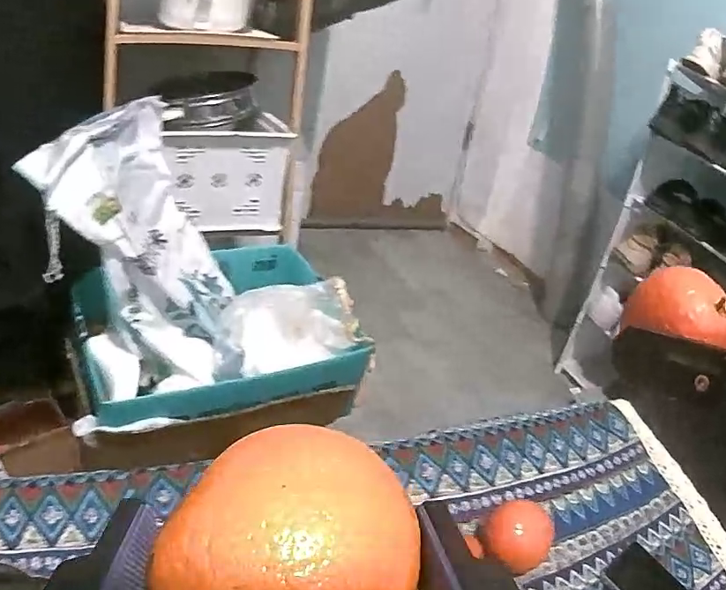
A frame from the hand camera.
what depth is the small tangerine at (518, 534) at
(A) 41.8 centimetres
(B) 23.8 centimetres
A
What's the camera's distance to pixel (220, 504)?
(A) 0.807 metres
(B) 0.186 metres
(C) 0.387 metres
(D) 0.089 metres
D
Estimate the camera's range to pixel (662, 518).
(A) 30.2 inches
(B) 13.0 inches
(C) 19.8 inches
C
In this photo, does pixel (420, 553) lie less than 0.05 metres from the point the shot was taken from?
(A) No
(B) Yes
A
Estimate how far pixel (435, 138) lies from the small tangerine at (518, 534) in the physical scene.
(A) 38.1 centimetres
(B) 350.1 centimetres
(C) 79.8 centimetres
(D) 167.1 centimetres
D
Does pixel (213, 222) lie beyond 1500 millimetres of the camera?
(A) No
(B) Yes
A
